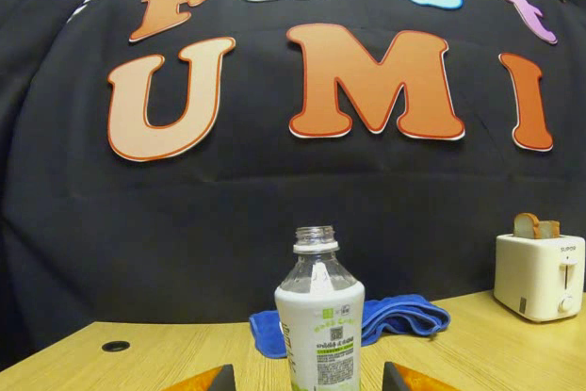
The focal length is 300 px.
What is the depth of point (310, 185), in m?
0.53
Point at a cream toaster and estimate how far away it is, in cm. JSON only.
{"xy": [540, 264], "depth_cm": 39.5}
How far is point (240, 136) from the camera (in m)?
0.51
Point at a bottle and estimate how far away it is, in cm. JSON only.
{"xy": [318, 294], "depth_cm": 15.9}
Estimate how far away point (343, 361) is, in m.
0.16
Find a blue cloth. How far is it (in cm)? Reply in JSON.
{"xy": [406, 313], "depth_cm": 45.1}
